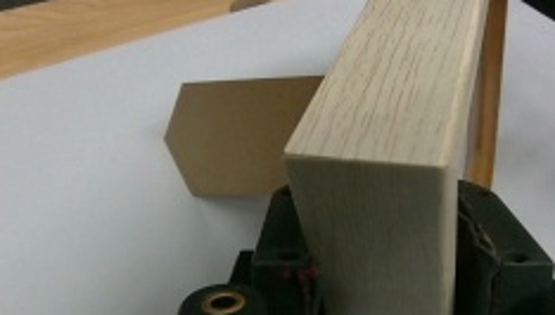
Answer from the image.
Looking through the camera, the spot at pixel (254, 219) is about 0.288 m away.
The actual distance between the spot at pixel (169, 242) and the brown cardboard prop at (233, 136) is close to 0.064 m.
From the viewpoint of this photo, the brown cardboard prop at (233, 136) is 0.274 m away.
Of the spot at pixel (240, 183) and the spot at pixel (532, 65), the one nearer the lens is the spot at pixel (240, 183).
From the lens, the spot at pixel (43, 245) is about 0.260 m away.
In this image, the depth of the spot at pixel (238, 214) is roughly 0.288 m.
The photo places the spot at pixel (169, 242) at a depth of 0.270 m.
